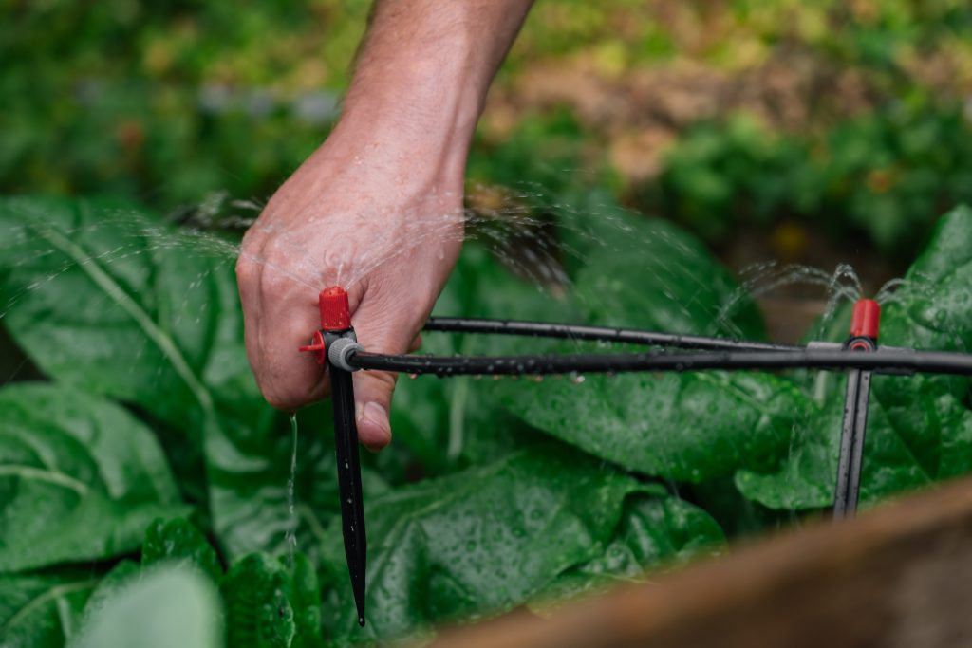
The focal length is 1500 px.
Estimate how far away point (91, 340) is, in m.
0.935
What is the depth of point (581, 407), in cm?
78.9
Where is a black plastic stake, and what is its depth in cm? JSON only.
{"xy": [348, 480], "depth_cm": 64.0}
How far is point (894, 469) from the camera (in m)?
0.733
